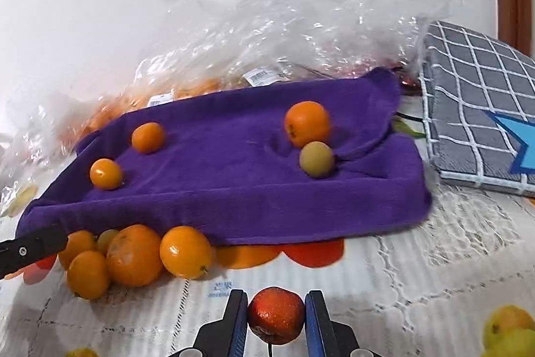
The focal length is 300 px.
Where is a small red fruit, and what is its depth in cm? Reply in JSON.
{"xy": [276, 312], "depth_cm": 10.9}
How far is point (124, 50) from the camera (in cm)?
43.2
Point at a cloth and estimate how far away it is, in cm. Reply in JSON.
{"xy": [228, 176], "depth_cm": 25.3}
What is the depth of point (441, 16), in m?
0.283
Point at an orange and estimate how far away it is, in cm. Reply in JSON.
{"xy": [133, 251], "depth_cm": 16.8}
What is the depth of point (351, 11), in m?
0.296
